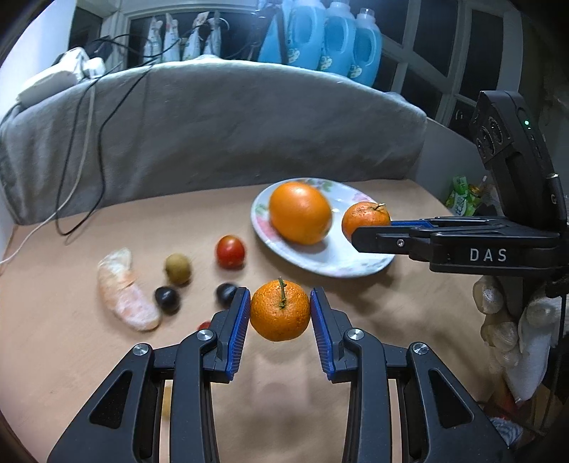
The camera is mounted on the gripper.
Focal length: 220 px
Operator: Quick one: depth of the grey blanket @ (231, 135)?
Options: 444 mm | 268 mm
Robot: 268 mm
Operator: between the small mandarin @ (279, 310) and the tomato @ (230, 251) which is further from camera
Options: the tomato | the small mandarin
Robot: the tomato
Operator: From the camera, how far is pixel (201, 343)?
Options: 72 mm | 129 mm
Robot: 72 mm
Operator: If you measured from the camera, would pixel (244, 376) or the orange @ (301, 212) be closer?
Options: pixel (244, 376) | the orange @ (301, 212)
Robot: pixel (244, 376)
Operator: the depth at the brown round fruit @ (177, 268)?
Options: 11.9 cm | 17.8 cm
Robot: 17.8 cm
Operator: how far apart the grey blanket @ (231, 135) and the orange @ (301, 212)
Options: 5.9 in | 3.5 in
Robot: 5.9 in
